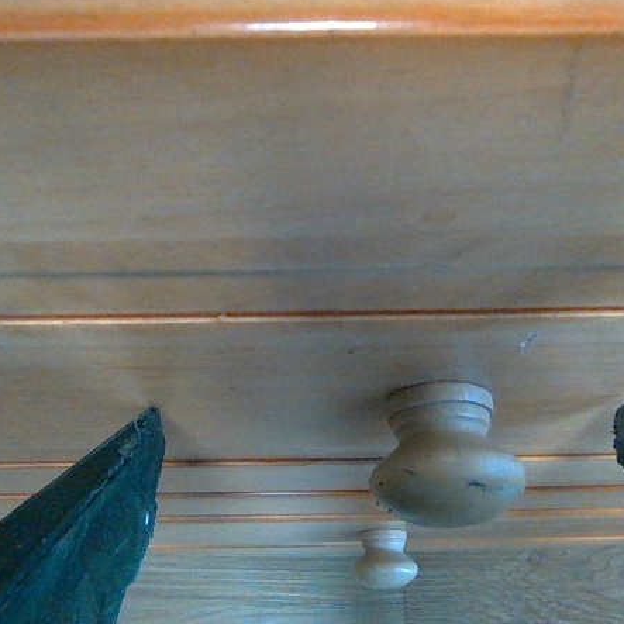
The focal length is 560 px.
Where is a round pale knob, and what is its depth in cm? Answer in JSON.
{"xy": [385, 568], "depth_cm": 21.3}
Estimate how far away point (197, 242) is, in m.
0.060
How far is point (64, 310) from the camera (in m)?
0.072
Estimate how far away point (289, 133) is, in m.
0.050
